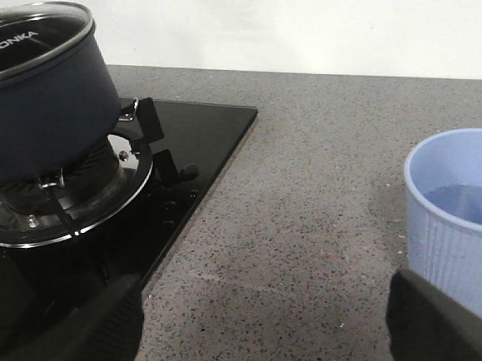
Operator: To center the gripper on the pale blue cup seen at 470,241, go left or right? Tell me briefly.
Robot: The pale blue cup seen at 470,241? right.
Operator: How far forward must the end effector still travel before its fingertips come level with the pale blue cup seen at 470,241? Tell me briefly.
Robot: About 2.9 in along the axis.
